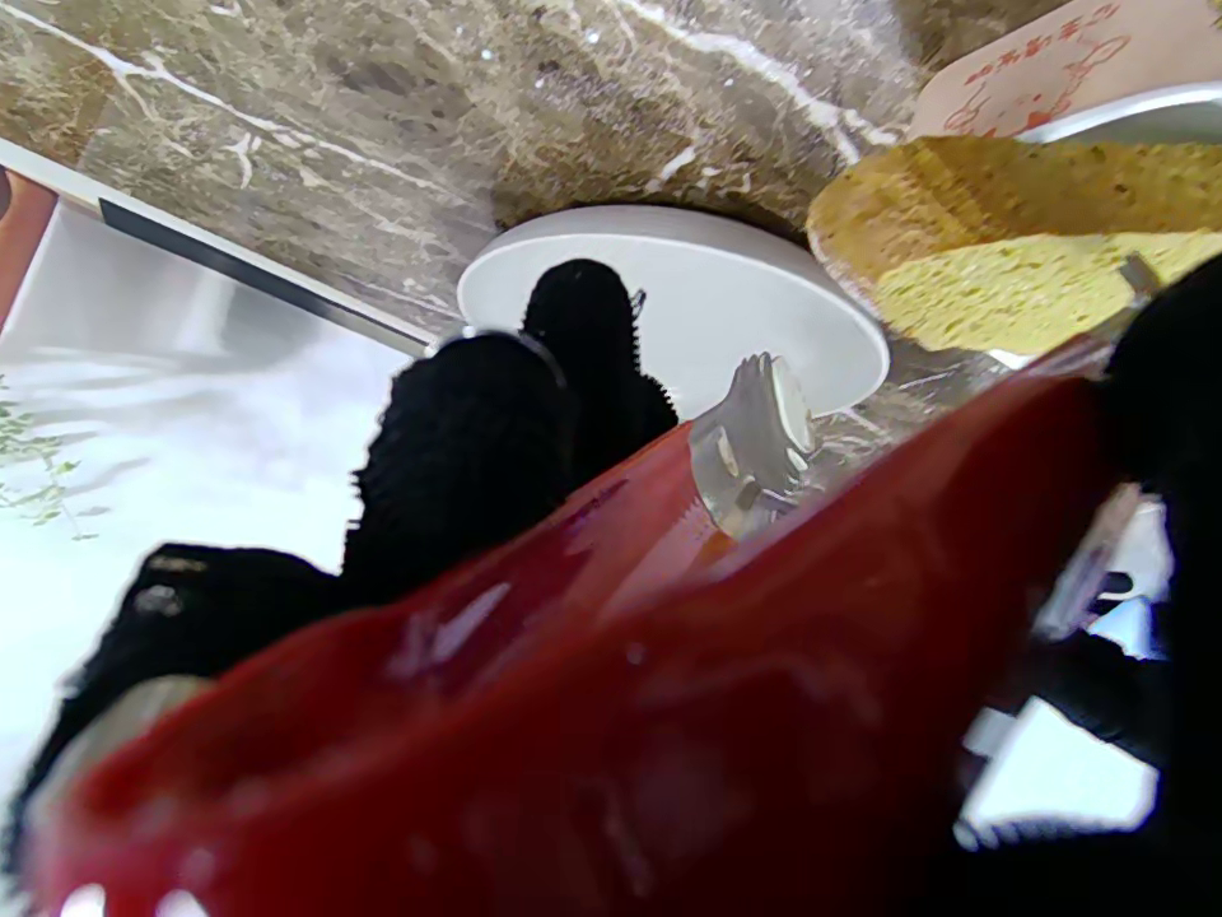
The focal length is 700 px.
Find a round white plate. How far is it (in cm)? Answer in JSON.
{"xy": [744, 297], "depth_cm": 38.1}
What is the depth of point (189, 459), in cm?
61.3
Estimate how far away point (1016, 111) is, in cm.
18.1
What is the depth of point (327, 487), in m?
0.676
